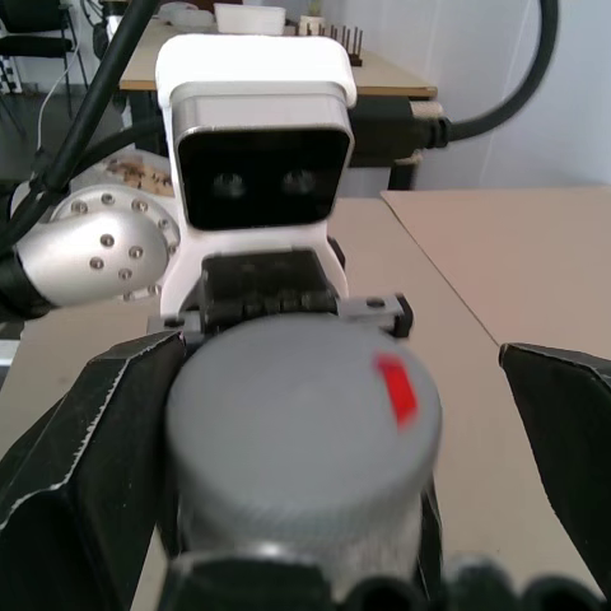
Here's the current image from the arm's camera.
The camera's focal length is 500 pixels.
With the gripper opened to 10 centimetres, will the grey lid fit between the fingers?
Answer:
yes
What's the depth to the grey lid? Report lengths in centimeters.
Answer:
7.9 centimetres
